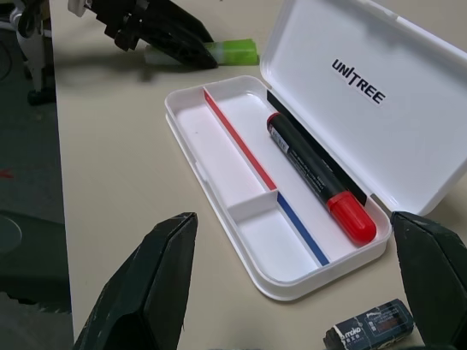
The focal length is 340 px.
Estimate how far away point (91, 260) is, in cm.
19.0
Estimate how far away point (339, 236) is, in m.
0.20
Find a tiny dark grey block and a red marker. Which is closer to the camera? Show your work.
Tiny dark grey block: at (374, 325), depth: about 15.8 cm
Red marker: at (321, 171), depth: about 22.1 cm
Compare the depths: 15.8 < 22.1
Answer: tiny dark grey block
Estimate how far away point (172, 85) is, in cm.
31.0
